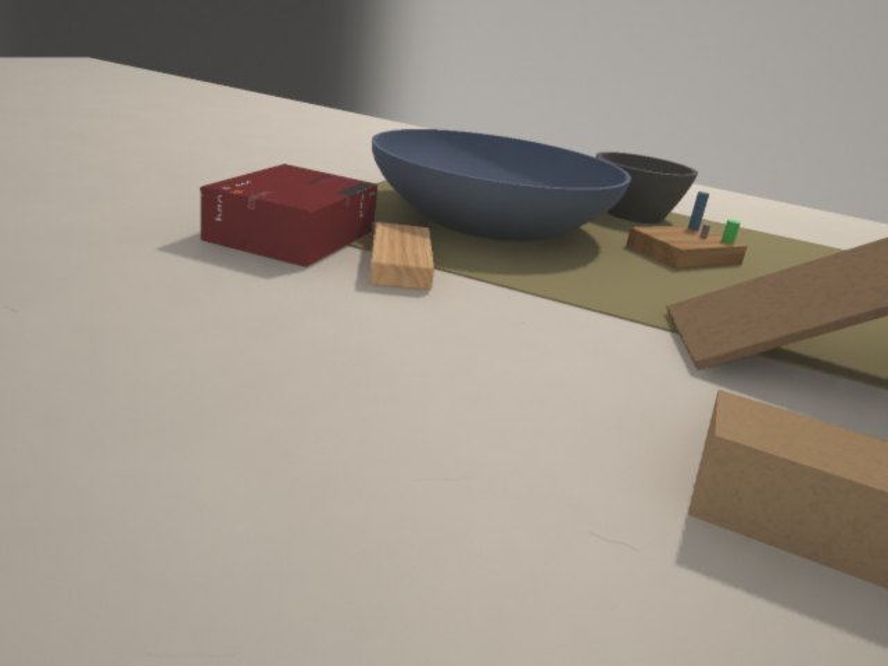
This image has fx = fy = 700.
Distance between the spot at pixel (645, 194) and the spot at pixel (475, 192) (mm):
192 mm
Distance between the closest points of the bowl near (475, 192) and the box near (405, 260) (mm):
19 mm
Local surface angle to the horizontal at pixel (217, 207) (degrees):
90°
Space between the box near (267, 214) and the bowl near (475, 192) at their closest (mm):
15 mm
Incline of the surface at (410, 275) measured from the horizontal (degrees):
89°
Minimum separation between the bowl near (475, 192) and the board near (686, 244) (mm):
21 mm
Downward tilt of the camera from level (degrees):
24°
